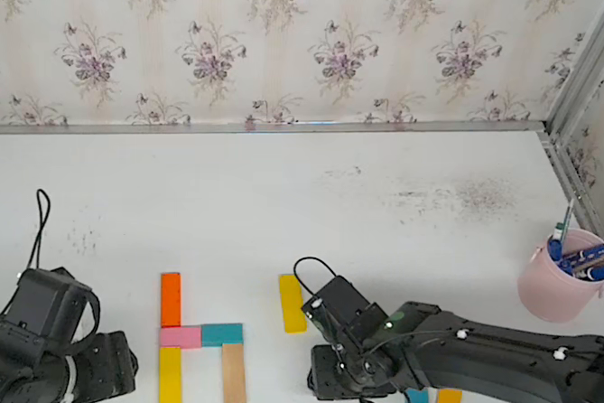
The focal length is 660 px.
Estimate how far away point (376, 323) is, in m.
0.724
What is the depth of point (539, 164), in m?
1.203
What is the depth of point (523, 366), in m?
0.531
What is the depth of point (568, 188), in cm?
118.6
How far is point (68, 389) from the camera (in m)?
0.639
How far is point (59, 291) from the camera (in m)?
0.587
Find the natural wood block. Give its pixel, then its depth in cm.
(235, 363), 92.5 cm
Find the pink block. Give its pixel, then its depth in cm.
(169, 334), 96.3 cm
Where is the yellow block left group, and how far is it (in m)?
(171, 360), 0.933 m
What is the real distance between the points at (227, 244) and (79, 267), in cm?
23.7
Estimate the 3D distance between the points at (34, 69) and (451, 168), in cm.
76.6
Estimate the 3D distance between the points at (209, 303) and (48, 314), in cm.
43.8
